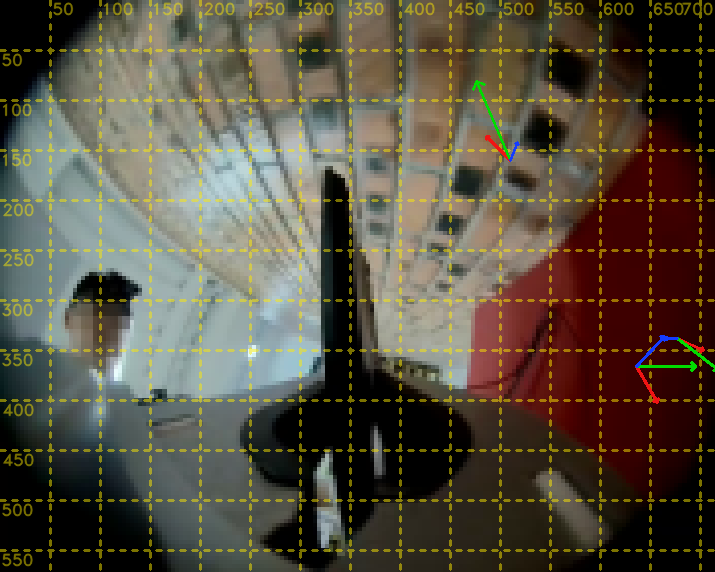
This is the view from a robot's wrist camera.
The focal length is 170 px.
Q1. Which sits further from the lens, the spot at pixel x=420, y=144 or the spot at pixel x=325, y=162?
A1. The more distant is the spot at pixel x=325, y=162.

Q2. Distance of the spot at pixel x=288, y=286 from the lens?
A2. The camera is 80.6 centimeters from the spot at pixel x=288, y=286.

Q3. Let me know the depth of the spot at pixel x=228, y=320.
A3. The camera is 158.3 centimeters from the spot at pixel x=228, y=320.

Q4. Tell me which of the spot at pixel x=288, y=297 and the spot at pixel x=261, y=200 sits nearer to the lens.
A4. The spot at pixel x=261, y=200, I think.

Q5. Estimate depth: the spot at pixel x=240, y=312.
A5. The depth is 170.7 centimeters.

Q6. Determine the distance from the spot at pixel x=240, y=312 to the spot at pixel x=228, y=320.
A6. About 16.7 centimeters, straight-line.

